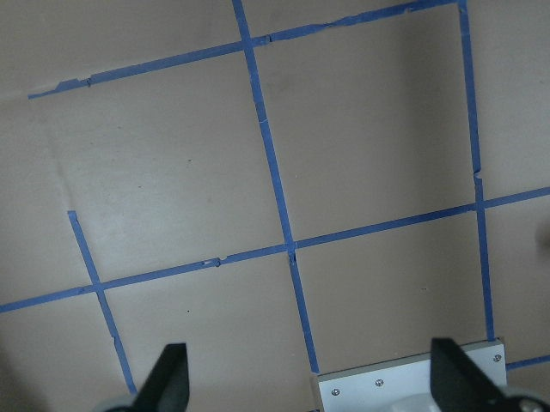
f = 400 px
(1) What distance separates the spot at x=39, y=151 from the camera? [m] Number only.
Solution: 0.460
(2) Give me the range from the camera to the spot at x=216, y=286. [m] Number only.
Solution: 0.509
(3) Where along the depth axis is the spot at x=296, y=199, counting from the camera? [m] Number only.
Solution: 0.485
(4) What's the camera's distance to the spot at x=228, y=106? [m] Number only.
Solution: 0.455
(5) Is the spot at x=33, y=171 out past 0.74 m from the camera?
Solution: no
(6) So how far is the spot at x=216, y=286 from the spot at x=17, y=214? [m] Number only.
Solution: 0.254
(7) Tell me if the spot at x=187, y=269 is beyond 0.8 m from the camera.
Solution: no
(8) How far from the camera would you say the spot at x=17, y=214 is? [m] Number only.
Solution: 0.477
